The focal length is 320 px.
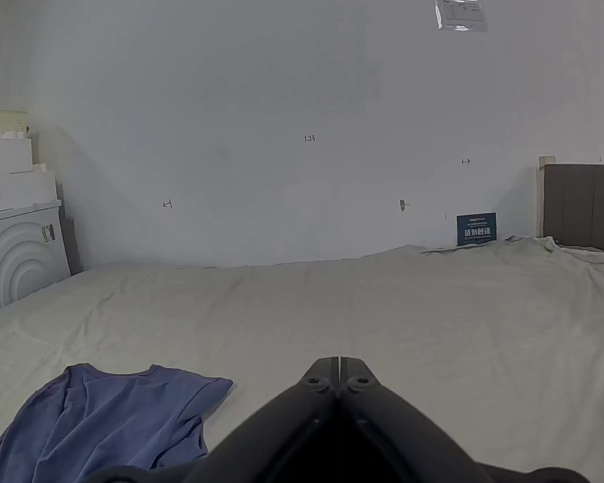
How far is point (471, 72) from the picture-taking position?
1.018m

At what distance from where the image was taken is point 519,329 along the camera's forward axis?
49.4cm

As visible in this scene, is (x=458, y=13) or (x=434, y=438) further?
(x=458, y=13)

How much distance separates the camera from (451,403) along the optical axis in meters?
0.377

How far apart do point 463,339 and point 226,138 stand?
3.578ft

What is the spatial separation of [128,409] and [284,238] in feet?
3.004

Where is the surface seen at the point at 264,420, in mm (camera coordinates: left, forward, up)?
(11, 75, -46)

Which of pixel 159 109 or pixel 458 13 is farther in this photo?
pixel 159 109

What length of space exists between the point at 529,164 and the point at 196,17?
1.555m

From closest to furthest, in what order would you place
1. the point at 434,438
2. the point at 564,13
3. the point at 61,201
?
the point at 434,438 < the point at 564,13 < the point at 61,201

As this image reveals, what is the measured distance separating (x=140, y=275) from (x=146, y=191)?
0.386 metres

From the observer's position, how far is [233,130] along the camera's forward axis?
120.2 centimetres

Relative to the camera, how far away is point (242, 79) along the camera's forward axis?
115.2cm

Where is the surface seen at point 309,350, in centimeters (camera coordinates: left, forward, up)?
(-1.2, 56.9, -20.2)

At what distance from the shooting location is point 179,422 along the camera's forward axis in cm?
37.2

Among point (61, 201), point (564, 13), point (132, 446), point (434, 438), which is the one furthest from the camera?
point (61, 201)

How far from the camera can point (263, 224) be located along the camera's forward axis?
1.262m

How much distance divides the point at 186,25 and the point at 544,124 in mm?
1596

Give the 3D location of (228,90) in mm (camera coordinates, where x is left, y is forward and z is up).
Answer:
(305, 1169, 596)

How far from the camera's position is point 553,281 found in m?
0.627

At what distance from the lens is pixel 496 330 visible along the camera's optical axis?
515 millimetres

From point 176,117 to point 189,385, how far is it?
111.9cm
